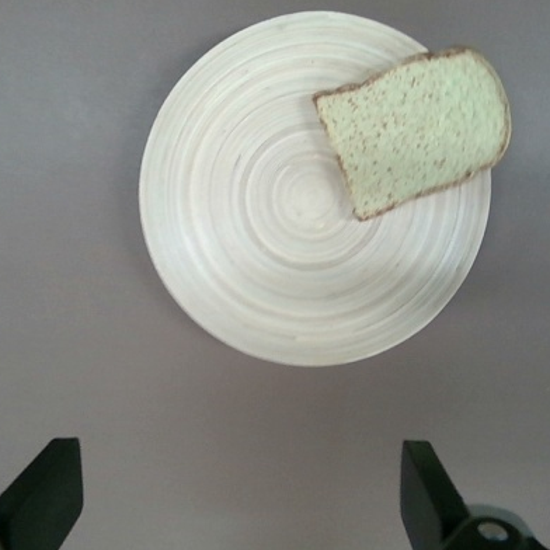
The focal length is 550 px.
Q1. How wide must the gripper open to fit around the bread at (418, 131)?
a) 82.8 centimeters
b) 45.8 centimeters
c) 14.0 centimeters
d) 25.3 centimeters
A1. c)

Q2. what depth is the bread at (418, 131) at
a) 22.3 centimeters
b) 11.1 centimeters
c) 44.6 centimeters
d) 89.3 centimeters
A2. c)

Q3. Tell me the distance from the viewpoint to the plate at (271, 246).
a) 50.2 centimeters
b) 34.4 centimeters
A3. a)

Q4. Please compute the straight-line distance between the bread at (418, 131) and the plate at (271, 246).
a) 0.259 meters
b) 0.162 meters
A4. b)

